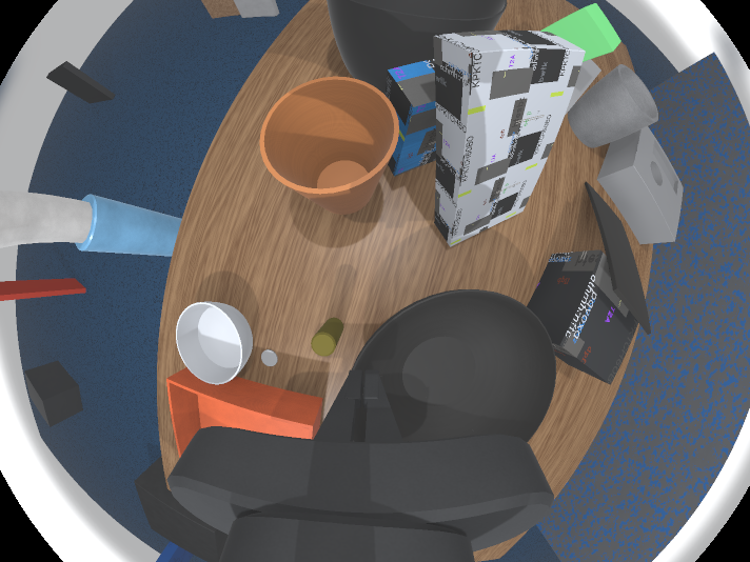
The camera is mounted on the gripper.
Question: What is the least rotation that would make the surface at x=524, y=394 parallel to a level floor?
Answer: 61°

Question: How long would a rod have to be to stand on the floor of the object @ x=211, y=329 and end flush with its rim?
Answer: 3.4 cm

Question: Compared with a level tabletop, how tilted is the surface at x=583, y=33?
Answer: 90°

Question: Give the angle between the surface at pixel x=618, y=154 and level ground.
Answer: 90°

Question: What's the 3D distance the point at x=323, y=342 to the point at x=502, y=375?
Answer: 18.6 cm

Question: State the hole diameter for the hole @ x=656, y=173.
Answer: 3.5 cm

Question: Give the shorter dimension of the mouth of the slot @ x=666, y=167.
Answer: 3.8 cm

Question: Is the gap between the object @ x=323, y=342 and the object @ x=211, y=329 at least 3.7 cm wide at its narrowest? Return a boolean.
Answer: true

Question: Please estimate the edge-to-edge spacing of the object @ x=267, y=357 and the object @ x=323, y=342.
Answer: 6.1 cm

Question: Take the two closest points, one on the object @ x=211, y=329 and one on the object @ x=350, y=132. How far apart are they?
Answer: 12.9 cm

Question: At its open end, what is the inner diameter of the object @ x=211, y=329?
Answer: 8.1 cm

